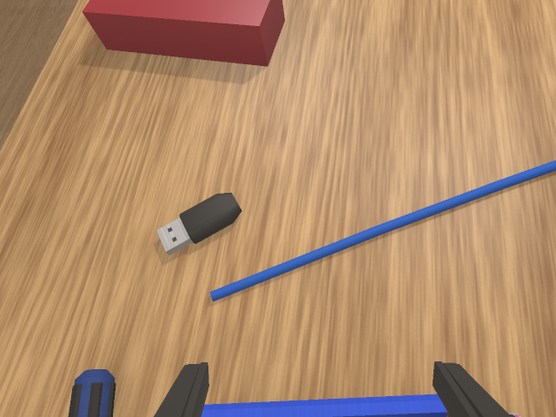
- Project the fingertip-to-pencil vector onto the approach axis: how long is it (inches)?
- 1.1 in.
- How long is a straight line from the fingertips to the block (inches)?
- 7.2 in.
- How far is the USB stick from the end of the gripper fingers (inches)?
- 3.6 in.
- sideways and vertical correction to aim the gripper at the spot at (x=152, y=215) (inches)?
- Left: 2.8 in, then up: 0.8 in.
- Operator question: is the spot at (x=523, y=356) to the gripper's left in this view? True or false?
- False.
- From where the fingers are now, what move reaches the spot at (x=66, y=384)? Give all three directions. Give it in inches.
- Left: 3.7 in, then down: 1.6 in, then forward: 2.0 in.
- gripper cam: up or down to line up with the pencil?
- Down.
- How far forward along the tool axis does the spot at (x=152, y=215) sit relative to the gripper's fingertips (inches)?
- 3.7 in.
